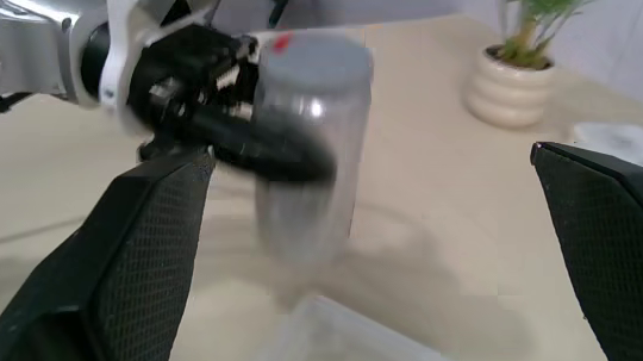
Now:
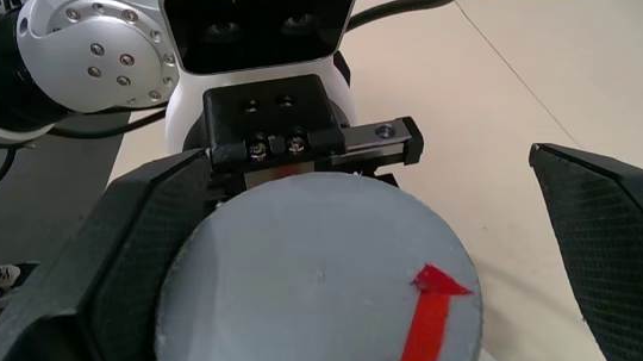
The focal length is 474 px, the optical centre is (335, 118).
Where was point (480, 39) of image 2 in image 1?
hidden
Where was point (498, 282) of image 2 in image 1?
[339, 258]
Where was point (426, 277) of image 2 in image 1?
moved
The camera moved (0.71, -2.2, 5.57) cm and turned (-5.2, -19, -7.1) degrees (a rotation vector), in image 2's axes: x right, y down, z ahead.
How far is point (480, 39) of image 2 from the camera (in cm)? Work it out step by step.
In image 1: hidden, so can't triangulate
Depth ≈ 57.5 cm
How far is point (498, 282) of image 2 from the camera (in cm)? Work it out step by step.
In image 1: (339, 258)
Lens distortion: small
With the camera's turn undone = (339, 258) rotated by (5.2, 19, 7.1) degrees = (485, 228)
Disparity in y = 228 - 282 = -54 px
Pixels from centre = 228 - 118 = 110 px
Depth = (focal length · move down - pixels from centre · move ahead) / disparity = (474 · (-2.2) - 110 · 5.57) / (-54) = (-1042.8 - 612.7) / (-54) = -1655.5 / (-54) = 30.7 cm
